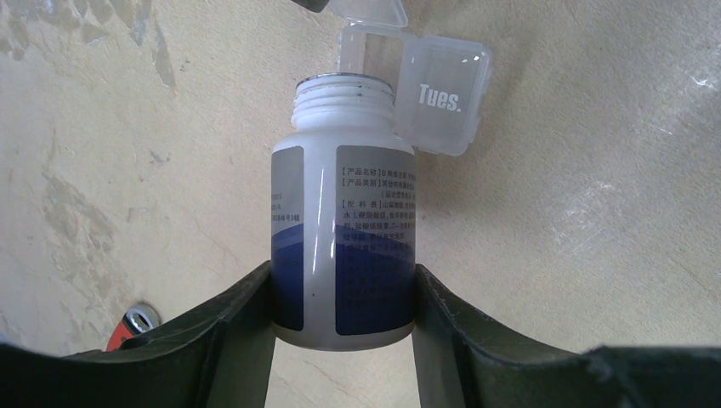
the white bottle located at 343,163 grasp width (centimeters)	4
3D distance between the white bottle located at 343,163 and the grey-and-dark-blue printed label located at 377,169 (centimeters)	1
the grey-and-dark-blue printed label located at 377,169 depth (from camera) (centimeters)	10
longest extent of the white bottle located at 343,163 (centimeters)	8
